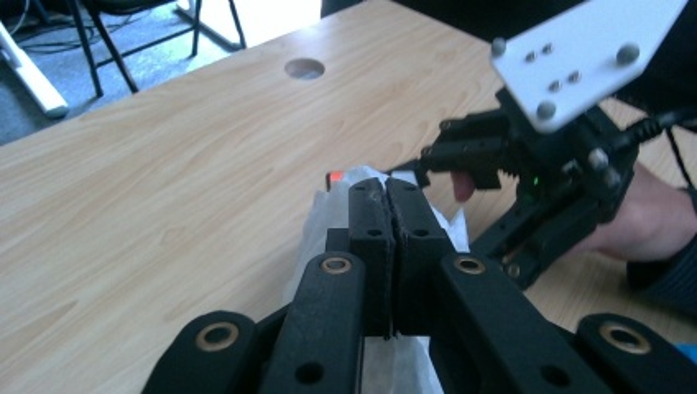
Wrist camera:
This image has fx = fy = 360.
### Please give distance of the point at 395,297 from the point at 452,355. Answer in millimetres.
19 millimetres

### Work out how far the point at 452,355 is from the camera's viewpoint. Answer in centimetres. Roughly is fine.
7 centimetres

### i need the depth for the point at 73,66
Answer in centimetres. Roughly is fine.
142 centimetres

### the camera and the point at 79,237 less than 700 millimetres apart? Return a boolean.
True

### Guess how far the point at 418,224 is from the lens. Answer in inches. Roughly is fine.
3 inches

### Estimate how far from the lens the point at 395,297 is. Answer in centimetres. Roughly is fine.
8 centimetres

